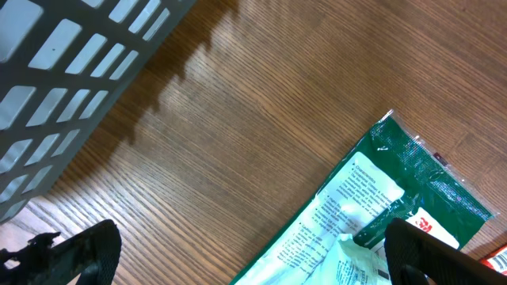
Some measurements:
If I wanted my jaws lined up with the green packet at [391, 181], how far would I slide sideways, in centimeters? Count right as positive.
11.9
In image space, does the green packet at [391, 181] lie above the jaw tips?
yes
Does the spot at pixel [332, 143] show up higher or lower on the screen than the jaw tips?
higher
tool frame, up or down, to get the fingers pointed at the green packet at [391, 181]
down
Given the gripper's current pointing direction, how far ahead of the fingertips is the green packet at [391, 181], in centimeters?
11.4
